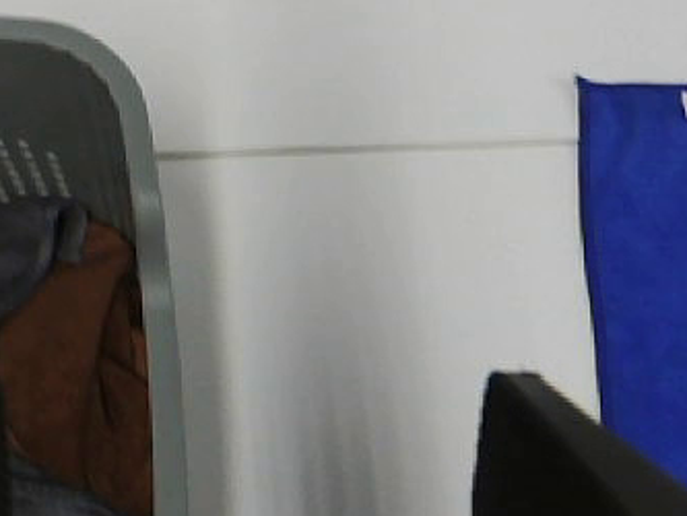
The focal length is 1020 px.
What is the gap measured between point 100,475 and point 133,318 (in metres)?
0.070

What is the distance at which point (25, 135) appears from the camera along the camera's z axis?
41.4 centimetres

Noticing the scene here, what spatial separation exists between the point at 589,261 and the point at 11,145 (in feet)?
0.970

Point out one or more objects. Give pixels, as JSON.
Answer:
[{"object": "grey basket", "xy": [139, 349]}]

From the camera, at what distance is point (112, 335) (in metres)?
0.453

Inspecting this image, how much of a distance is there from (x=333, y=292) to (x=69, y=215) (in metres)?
0.139

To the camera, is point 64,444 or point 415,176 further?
point 415,176

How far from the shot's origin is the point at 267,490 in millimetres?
488

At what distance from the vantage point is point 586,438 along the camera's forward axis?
0.343 feet

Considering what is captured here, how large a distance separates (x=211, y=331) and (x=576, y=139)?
223 millimetres

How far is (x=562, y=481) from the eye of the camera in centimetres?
10.0

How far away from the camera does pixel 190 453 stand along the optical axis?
1.607 ft

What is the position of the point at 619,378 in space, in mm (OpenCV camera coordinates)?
(134, 58, 522)

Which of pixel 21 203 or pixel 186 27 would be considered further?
pixel 186 27

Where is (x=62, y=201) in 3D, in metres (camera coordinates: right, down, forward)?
(-0.132, -0.026, 0.470)

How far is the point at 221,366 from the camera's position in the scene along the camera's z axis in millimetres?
505

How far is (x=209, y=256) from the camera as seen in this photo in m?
0.522
